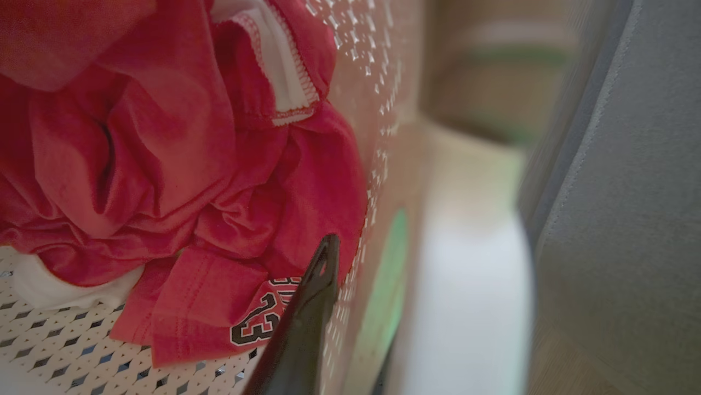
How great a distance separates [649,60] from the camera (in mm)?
249
